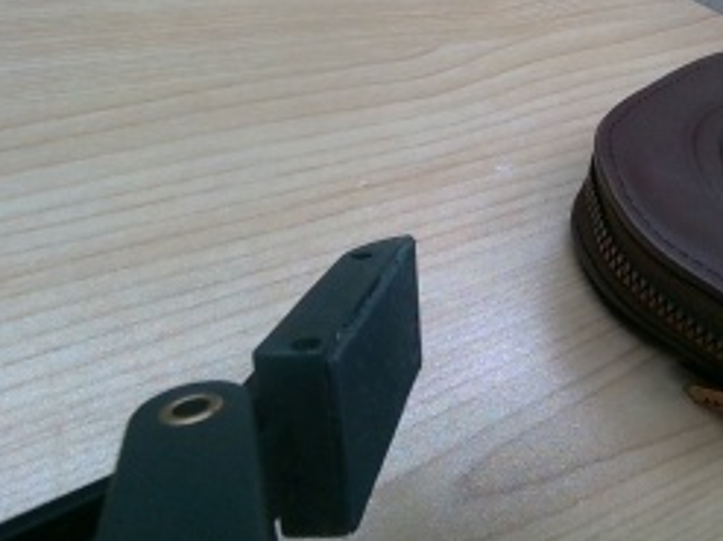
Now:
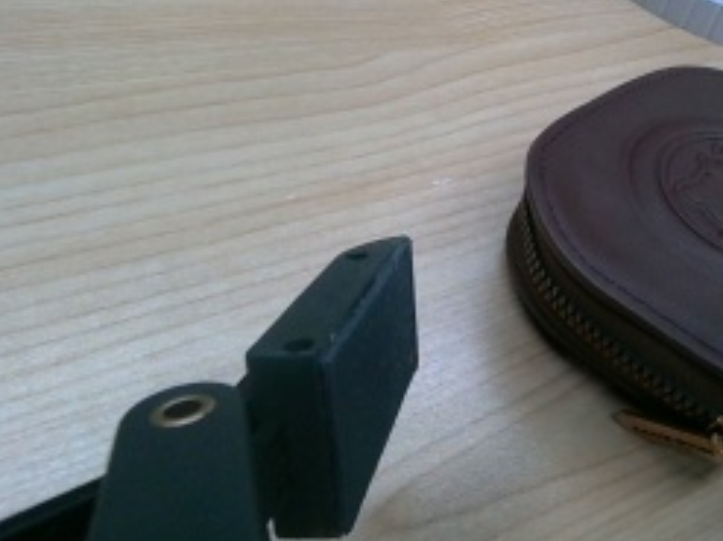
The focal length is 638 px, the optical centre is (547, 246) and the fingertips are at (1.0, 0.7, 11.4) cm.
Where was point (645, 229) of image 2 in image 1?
[713, 205]
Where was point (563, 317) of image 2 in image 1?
[635, 291]
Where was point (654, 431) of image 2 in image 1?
out of view
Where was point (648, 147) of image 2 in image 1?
[710, 127]
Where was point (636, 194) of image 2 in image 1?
[702, 172]
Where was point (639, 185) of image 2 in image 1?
[704, 163]
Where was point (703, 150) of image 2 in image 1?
out of view
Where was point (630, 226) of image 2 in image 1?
[699, 202]
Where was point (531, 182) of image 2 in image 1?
[600, 161]
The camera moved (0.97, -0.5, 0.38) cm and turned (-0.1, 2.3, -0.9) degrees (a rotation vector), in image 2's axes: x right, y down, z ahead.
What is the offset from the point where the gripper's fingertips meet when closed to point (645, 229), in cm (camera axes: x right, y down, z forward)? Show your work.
In image 1: (713, 205)
Lens distortion: small
With the camera's turn undone = (713, 205) rotated by (0.1, -2.3, 0.9) degrees = (687, 207)
Shift in x = 687 - 645 = 42 px
Pixels from centre = 687 - 547 = 140 px
Depth = (focal length * move right - pixels from centre * move ahead) / shift = (638 * 0.97 - 140 * 0.38) / 42 = (618.86 - 53.2) / 42 = 565.66 / 42 = 13.5 cm
Right of the camera = (x - centre x) * depth / focal length = (645 - 547) * 13.5 / 638 = 2.1 cm
Down from the camera = (y - centre y) * depth / focal length = (229 - 246) * 13.5 / 638 = -0.4 cm
From the fingertips = (right, down, depth) - fingertips = (2.1, -0.4, 13.5) - (1.0, 0.7, 11.4) = (1.1, -1.1, 2.1) cm
Between the fingers? no
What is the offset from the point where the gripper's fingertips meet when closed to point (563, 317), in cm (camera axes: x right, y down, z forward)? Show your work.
In image 1: (635, 291)
Lens distortion: small
With the camera's turn undone = (635, 291) rotated by (0.1, -2.3, 0.9) degrees = (608, 291)
Shift in x = 608 - 563 = 45 px
Pixels from centre = 608 - 547 = 61 px
Depth = (focal length * move right - pixels from centre * move ahead) / shift = (638 * 0.97 - 61 * 0.38) / 45 = (618.86 - 23.18) / 45 = 595.68 / 45 = 13.2 cm
Right of the camera = (x - centre x) * depth / focal length = (563 - 547) * 13.2 / 638 = 0.3 cm
Down from the camera = (y - centre y) * depth / focal length = (317 - 246) * 13.2 / 638 = 1.5 cm
From the fingertips = (right, down, depth) - fingertips = (0.3, 1.5, 13.2) - (1.0, 0.7, 11.4) = (-0.7, 0.8, 1.8) cm
Between the fingers? no
